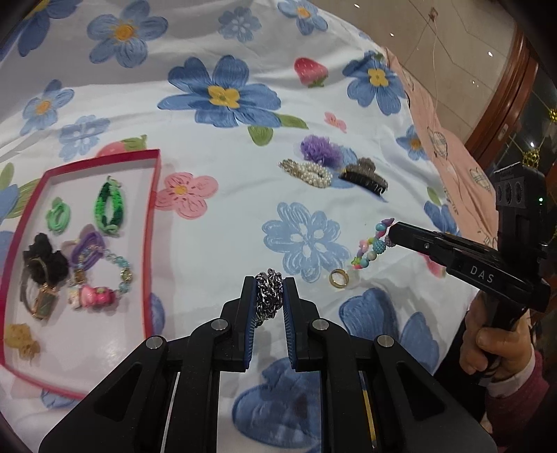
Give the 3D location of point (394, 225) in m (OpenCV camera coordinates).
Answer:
(0.117, -0.004, 0.175)

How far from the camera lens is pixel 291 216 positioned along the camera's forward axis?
0.272m

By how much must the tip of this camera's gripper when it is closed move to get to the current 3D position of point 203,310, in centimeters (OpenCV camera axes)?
(-5.8, 3.6, 4.4)

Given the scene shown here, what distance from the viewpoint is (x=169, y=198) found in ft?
0.787

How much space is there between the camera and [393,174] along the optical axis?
464 millimetres

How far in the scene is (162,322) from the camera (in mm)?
155

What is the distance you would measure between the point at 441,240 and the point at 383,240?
7.8 centimetres

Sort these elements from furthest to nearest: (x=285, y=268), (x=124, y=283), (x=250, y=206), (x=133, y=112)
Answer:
(x=133, y=112)
(x=250, y=206)
(x=285, y=268)
(x=124, y=283)

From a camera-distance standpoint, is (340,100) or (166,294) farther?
(340,100)

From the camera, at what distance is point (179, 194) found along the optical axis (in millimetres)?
248

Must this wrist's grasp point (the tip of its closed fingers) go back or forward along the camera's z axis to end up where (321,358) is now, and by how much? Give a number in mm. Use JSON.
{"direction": "back", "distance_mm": 65}

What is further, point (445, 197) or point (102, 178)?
point (445, 197)

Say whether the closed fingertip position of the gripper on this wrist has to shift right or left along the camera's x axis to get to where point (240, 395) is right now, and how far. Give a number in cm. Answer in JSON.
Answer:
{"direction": "left", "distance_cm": 1.9}

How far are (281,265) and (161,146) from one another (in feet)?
0.820

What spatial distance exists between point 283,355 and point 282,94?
0.568 meters

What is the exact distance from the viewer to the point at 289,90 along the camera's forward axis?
0.501m

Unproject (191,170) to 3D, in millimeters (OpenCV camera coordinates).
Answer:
(-105, -80, 273)

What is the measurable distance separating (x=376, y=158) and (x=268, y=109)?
330 millimetres

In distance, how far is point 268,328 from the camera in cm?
18.0

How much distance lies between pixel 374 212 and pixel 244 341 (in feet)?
1.064

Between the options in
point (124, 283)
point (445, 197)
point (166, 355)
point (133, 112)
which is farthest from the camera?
point (445, 197)

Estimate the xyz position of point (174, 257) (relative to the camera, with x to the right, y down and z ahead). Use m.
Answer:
(-0.093, 0.028, 0.198)

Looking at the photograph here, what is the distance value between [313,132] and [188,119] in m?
0.272

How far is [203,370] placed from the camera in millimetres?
55

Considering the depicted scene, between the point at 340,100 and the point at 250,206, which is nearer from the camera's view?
the point at 250,206

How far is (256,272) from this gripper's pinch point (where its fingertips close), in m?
0.085

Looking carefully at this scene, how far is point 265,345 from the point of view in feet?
0.552
